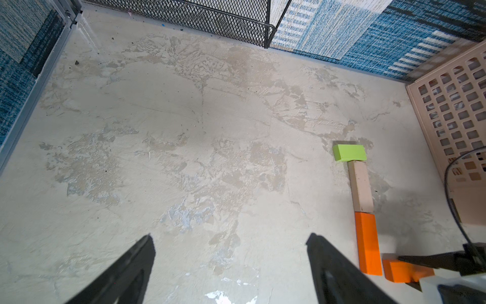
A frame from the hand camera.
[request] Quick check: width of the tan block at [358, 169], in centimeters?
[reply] approx. 4 centimeters
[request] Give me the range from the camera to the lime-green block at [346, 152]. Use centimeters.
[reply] approx. 33 centimeters
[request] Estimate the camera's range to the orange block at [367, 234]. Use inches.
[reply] approx. 12 inches
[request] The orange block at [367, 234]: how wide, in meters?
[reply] approx. 0.03 meters
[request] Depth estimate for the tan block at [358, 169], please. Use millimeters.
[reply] approx. 330 millimeters
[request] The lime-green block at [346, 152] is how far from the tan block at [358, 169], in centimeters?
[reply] approx. 4 centimeters
